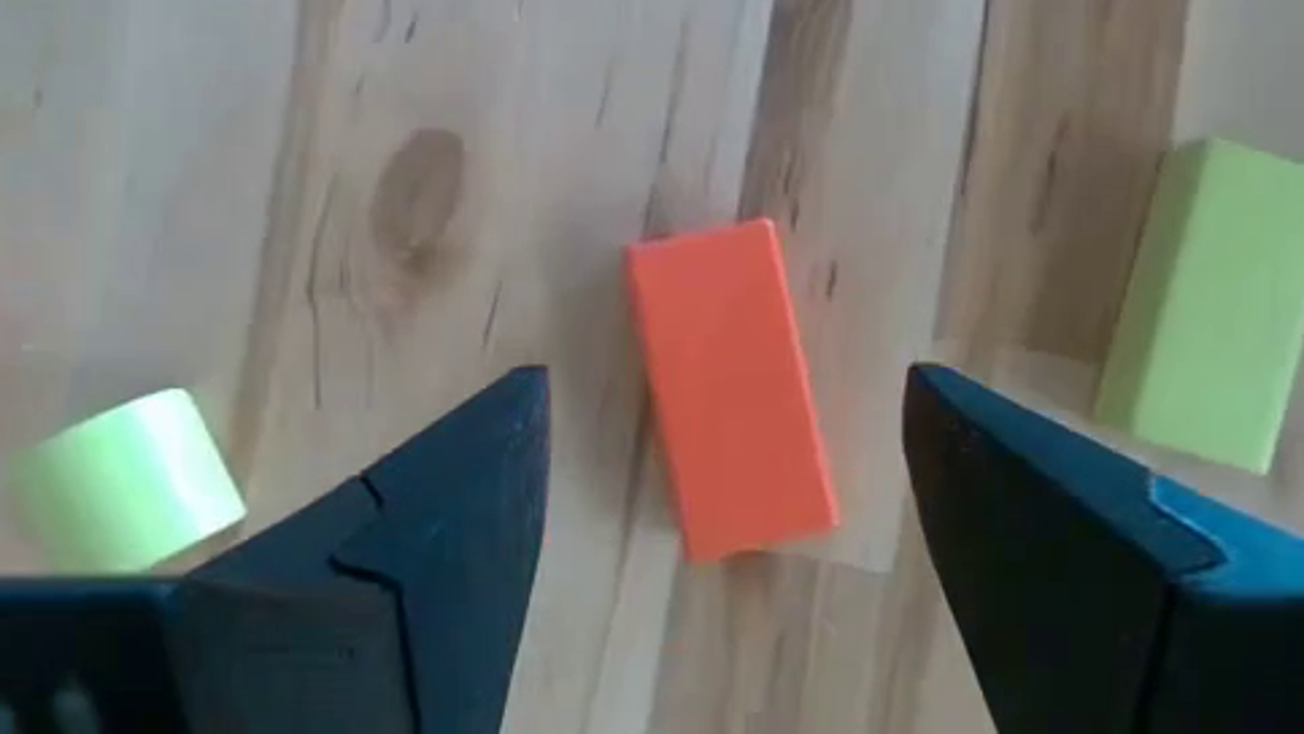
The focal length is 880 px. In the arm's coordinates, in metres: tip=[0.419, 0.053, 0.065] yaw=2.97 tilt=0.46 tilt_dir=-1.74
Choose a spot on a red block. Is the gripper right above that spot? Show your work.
Red block: pixel (730, 387)
Going straight down, the gripper lands at: (708, 378)
Gap right in the picture: about 0.004 m
Gap up in the picture: about -0.002 m
Picture right, in the arm's axes = (cos(yaw), sin(yaw)) = (cos(2.97), sin(2.97)) = (-0.985, 0.171)
Picture up, in the arm's axes = (-sin(yaw), cos(yaw)) = (-0.171, -0.985)
Move = gap right * picture right + gap up * picture up = 0.004 * (-0.985, 0.171) + (-0.002) * (-0.171, -0.985) = (-0.004, 0.003) m
Target = tip + move = (0.419, 0.053) + (-0.004, 0.003) = (0.415, 0.056) m
Distance to move = sqrt((-0.004)^2 + 0.003^2) = 0.005 m
Lined up (within 0.02 m)? 0.005 < 0.02, so yes
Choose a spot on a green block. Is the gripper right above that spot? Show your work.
Green block: pixel (1245, 206)
Going straight down, the gripper lands at: (708, 378)
Gap right in the picture: about 0.107 m
Gap up in the picture: about 0.034 m
Picture right, in the arm's axes = (cos(yaw), sin(yaw)) = (cos(2.97), sin(2.97)) = (-0.985, 0.171)
Picture up, in the arm's axes = (-sin(yaw), cos(yaw)) = (-0.171, -0.985)
Move = gap right * picture right + gap up * picture up = 0.107 * (-0.985, 0.171) + 0.034 * (-0.171, -0.985) = (-0.111, -0.015) m
Target = tip + move = (0.419, 0.053) + (-0.111, -0.015) = (0.308, 0.038) m
Distance to move = sqrt((-0.111)^2 + (-0.015)^2) = 0.112 m
Lined up (within 0.02 m)? 0.112 >= 0.02, so no
